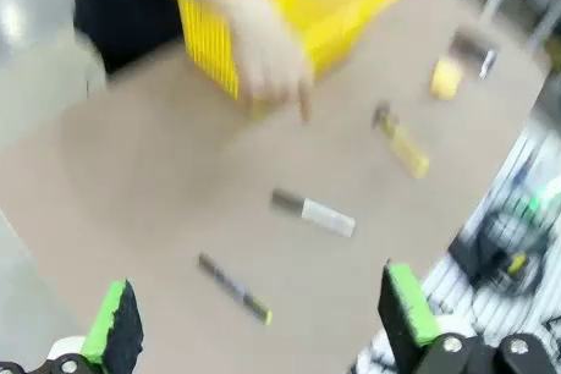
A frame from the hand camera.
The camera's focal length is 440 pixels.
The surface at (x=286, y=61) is 24.6 cm above the table.
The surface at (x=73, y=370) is 49.1 cm above the table.
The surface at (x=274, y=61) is 24.8 cm above the table.
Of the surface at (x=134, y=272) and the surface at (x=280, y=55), the surface at (x=134, y=272) is lower.
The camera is 60.3 cm above the table.
